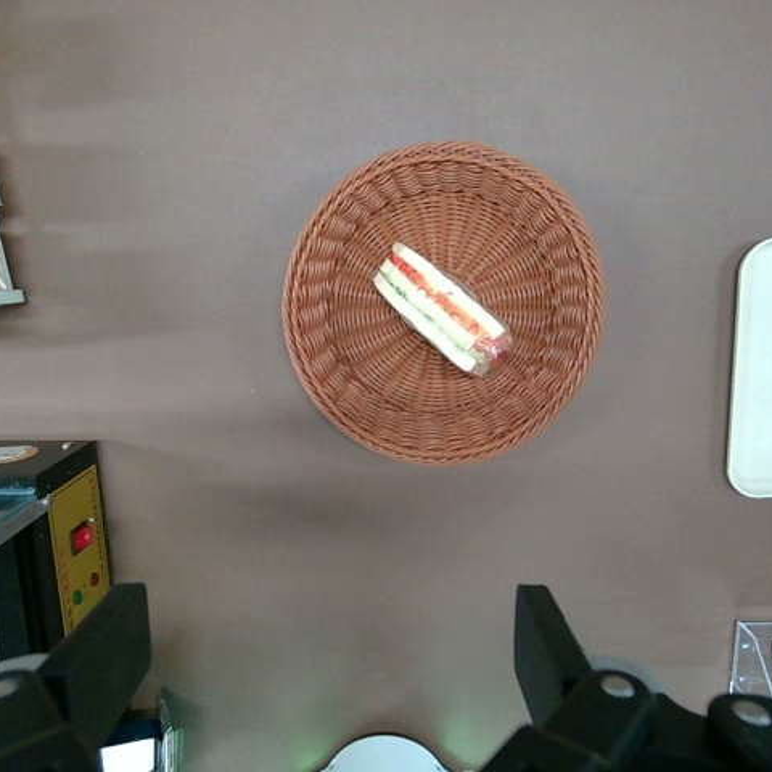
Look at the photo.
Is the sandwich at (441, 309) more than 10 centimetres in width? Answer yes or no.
no
